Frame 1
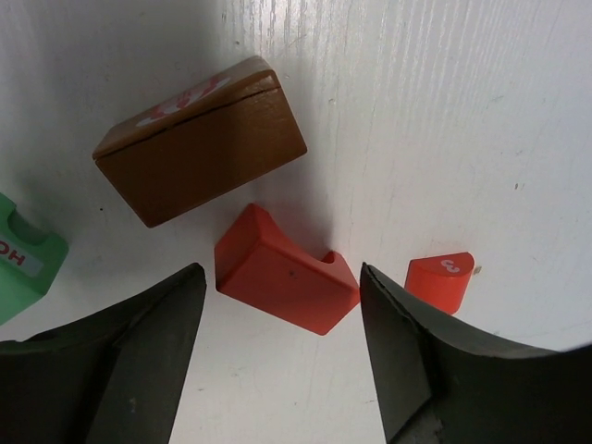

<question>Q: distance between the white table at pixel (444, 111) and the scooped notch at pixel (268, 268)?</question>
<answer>Roughly 10.0 centimeters in a straight line.</answer>
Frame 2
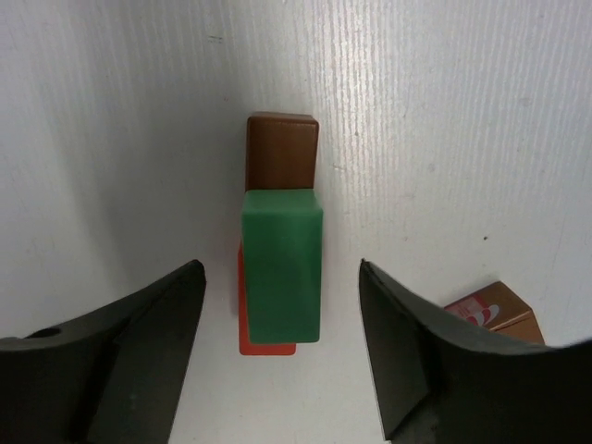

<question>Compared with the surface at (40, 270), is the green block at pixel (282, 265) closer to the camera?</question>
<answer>yes</answer>
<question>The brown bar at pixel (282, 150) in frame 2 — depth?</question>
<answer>The camera is 15.1 centimeters from the brown bar at pixel (282, 150) in frame 2.</answer>
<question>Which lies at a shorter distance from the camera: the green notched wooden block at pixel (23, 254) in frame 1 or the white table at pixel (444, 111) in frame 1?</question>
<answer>The green notched wooden block, it seems.</answer>
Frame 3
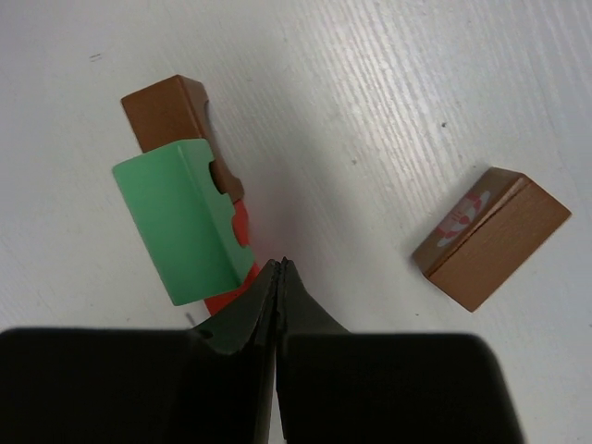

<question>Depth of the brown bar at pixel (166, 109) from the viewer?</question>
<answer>It's about 15.3 centimeters away.</answer>
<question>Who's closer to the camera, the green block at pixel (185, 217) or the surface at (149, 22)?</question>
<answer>Pretty sure it's the green block at pixel (185, 217).</answer>
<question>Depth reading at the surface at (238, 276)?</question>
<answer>I'd estimate 13.8 centimeters.</answer>
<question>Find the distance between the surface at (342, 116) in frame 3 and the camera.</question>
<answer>It's roughly 17.5 centimeters from the lens.</answer>
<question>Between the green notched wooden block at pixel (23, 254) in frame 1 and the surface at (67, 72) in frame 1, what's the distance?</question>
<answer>Just about 6.5 centimeters.</answer>
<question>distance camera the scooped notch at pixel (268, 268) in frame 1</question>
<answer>About 13.5 centimeters.</answer>
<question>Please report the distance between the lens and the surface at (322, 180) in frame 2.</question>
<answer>It's roughly 18.7 centimeters from the lens.</answer>
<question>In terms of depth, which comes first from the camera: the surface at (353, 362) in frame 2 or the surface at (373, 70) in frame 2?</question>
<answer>The surface at (373, 70) in frame 2, it seems.</answer>
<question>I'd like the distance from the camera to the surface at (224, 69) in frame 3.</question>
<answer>Estimated at 17.4 centimeters.</answer>
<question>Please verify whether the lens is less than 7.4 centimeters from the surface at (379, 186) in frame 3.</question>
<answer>no</answer>
